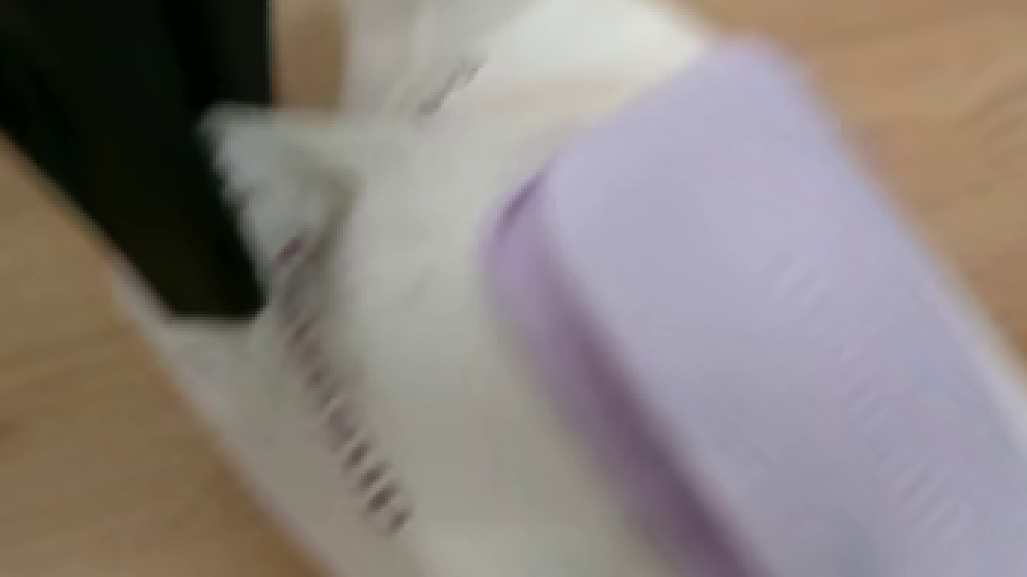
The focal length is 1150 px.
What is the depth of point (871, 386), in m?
0.187
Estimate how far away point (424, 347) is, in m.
0.177
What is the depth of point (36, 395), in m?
0.232
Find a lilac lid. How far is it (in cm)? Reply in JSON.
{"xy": [720, 297], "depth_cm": 18.0}
